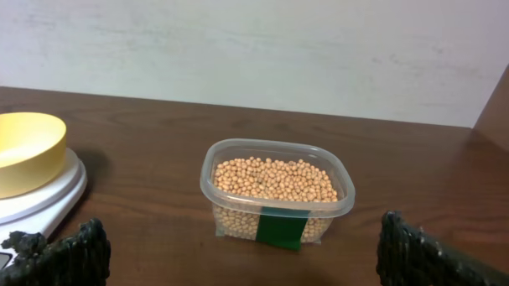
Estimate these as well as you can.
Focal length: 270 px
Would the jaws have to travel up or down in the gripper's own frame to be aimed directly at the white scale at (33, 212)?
Down
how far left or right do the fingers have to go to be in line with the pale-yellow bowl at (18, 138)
26.6 centimeters to the left
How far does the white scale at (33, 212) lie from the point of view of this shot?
27.3 centimeters
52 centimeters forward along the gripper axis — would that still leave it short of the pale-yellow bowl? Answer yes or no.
No
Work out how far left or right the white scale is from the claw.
20.8 centimeters to the left
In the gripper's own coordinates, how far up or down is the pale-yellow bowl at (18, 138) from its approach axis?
5.2 centimeters down
